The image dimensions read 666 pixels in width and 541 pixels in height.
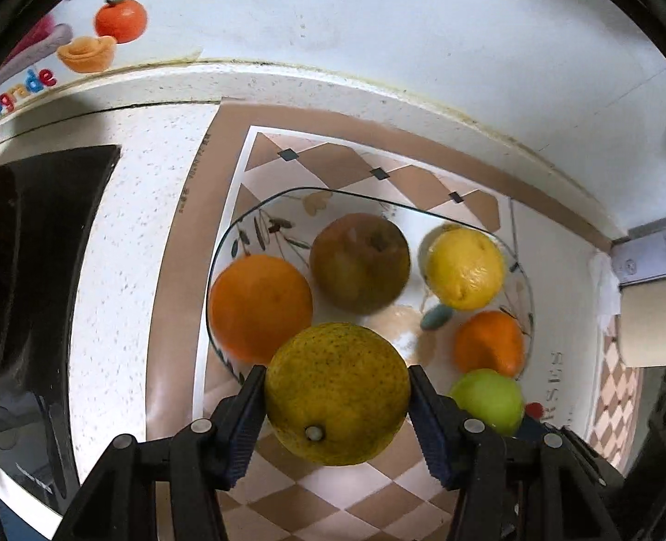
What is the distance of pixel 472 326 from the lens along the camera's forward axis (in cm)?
18.8

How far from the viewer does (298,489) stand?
174mm

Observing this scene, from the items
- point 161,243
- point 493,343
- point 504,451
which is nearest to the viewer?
point 504,451

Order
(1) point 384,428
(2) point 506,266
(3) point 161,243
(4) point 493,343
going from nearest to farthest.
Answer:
(1) point 384,428
(4) point 493,343
(3) point 161,243
(2) point 506,266

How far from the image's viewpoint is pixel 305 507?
6.71 inches

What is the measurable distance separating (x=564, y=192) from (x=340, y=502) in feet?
1.451

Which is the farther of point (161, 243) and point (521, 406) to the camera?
point (161, 243)

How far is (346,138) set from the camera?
246 millimetres

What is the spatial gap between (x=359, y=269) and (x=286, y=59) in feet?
0.653

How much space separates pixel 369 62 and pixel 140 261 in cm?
24.9

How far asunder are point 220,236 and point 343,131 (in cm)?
14.8

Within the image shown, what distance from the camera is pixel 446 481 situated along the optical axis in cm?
6.0

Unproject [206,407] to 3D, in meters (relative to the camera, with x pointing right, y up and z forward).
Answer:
(-0.094, -0.098, 0.176)

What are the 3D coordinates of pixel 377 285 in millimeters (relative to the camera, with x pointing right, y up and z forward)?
(25, -8, 159)

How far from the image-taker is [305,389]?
8.4cm

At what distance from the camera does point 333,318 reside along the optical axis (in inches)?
7.89

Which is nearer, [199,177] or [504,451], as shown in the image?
[504,451]

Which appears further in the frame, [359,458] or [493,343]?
[493,343]

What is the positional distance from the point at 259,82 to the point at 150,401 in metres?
0.282

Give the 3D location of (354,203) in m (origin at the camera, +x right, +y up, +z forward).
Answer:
(0.016, 0.049, 0.205)

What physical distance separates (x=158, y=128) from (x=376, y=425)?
0.297 m

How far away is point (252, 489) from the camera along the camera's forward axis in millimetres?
167

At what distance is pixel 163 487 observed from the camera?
5.89 inches
